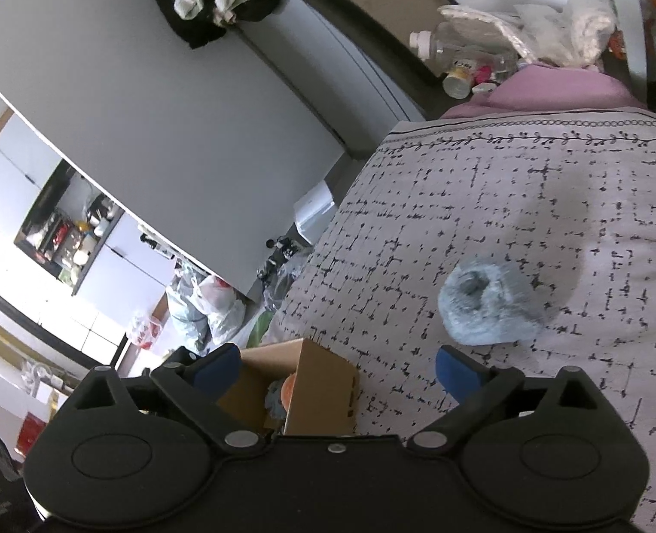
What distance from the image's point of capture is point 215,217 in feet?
4.257

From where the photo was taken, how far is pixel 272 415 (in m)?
0.360

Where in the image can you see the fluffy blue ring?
[489, 307]

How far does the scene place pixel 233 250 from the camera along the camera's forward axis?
54.09 inches

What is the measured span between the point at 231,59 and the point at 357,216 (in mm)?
1185

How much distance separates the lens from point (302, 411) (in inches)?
10.40

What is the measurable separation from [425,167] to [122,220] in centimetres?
227.9

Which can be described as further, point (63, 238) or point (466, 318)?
point (63, 238)

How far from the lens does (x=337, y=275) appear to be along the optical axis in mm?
465

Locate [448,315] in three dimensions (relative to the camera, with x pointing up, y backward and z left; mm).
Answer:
(-41, -255, -101)

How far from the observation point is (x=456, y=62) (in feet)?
1.787

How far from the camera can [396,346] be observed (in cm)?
33.8

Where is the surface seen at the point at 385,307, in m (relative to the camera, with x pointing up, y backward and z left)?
(-0.049, -0.379, -0.068)

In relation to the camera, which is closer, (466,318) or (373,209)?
(466,318)

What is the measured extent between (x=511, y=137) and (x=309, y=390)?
40.4 cm

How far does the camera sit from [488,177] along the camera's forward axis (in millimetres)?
360

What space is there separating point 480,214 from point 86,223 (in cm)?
273.8

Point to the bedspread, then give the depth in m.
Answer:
(456,192), 0.390 m

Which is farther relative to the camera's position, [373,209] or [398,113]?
[398,113]
